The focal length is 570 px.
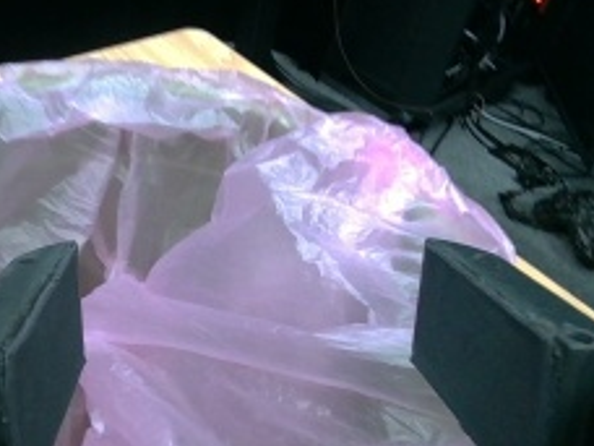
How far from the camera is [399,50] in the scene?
1584 millimetres

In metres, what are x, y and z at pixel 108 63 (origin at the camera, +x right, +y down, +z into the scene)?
(-0.066, -0.056, 0.193)

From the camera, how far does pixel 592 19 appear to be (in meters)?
1.727

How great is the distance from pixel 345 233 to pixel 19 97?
0.388 ft

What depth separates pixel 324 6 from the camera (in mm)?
1542

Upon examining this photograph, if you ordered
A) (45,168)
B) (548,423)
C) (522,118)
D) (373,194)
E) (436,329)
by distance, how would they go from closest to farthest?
(548,423), (436,329), (373,194), (45,168), (522,118)

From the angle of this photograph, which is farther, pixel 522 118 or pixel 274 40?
pixel 522 118

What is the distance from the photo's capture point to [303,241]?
0.166 metres

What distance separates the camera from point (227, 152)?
0.207m

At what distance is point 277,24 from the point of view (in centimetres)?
159.1

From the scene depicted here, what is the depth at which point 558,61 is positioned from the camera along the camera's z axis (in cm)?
186.9

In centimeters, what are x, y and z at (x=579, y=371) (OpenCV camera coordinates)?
(3.3, 1.8, 7.3)

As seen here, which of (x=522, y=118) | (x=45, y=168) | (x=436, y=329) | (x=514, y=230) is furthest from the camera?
(x=522, y=118)

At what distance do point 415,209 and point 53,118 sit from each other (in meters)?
0.123

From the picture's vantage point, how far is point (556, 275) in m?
1.475

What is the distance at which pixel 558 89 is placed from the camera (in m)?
1.850

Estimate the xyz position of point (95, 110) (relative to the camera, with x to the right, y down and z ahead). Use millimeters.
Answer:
(-71, -39, 191)

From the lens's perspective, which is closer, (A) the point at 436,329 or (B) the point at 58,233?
(A) the point at 436,329

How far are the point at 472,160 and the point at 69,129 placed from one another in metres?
1.680

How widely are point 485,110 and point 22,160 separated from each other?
1906 mm

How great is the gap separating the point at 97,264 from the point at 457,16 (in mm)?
1475
